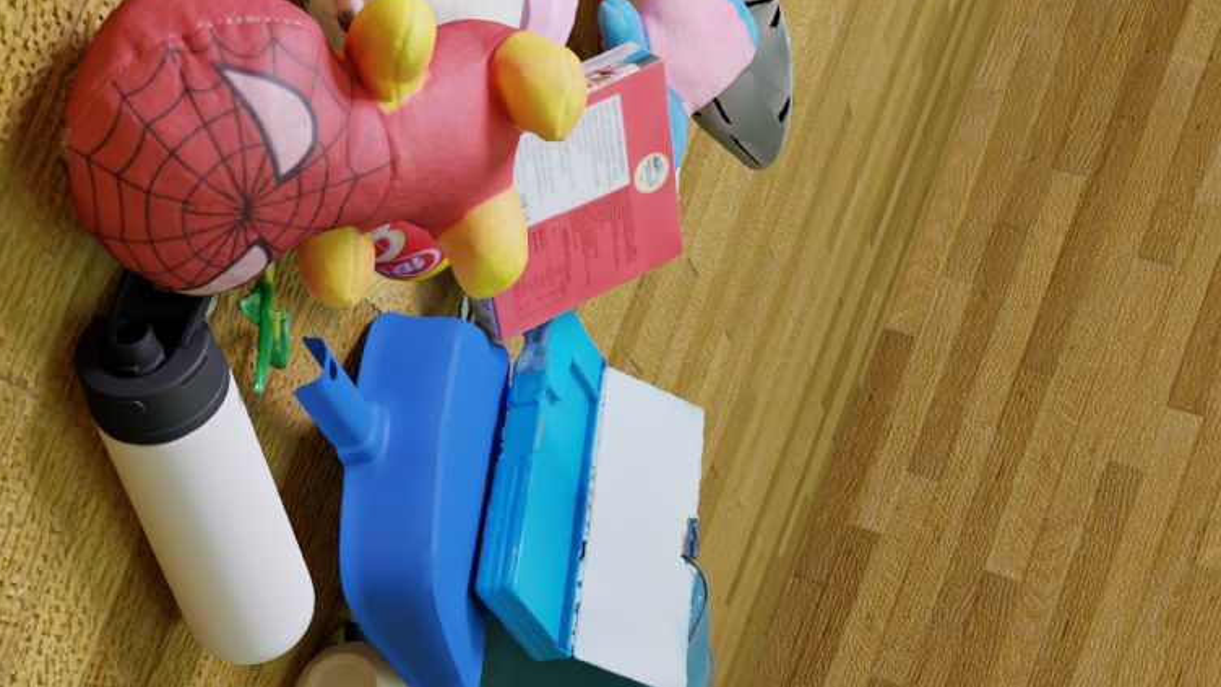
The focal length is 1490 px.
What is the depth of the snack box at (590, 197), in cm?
92.8
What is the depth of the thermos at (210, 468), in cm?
72.0
